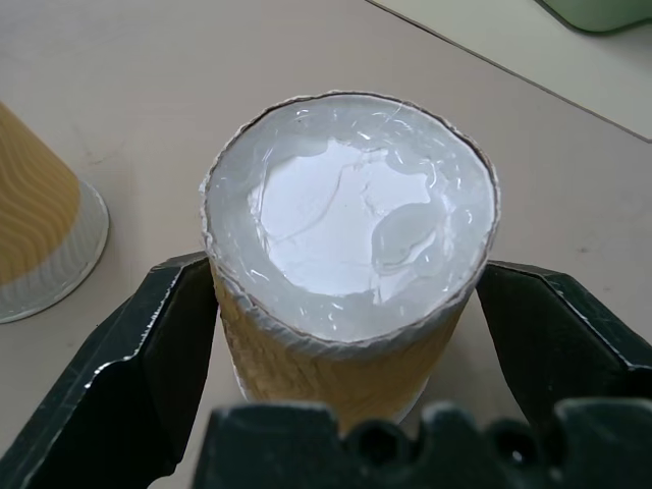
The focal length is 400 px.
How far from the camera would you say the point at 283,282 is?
0.069 m

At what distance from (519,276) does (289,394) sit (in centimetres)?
5.1

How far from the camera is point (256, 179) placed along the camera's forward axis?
80 mm

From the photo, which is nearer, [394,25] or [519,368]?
[519,368]

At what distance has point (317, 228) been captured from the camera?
77 mm

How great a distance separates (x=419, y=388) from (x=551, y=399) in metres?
0.032

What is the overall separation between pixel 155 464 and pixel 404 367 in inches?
1.81

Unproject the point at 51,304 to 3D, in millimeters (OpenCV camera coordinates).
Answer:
(-98, 22, 145)

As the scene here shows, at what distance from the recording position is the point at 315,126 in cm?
8.6

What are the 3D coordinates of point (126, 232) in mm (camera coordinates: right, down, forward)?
(-78, -5, 161)

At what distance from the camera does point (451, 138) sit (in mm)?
82

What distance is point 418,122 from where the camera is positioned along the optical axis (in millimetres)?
85

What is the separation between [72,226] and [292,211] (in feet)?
0.342

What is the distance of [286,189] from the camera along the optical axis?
0.265 feet

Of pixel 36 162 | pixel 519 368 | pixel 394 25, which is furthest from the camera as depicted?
pixel 394 25

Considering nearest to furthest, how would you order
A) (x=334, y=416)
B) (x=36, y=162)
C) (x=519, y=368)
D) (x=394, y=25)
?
(x=334, y=416)
(x=519, y=368)
(x=36, y=162)
(x=394, y=25)

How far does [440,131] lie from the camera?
0.273ft

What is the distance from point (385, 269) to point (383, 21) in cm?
21.5

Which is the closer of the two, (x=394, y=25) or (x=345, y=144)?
(x=345, y=144)

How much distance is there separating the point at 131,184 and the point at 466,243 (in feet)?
0.492

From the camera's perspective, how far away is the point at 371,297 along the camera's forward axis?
6.8cm

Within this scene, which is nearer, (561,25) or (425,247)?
(425,247)

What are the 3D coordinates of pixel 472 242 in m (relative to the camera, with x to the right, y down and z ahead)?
(0.026, 0.000, 0.070)
